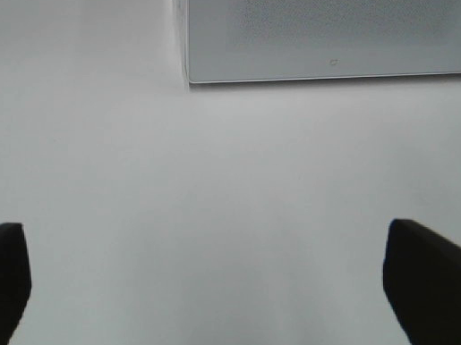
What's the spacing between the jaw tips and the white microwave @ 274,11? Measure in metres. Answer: 0.378m
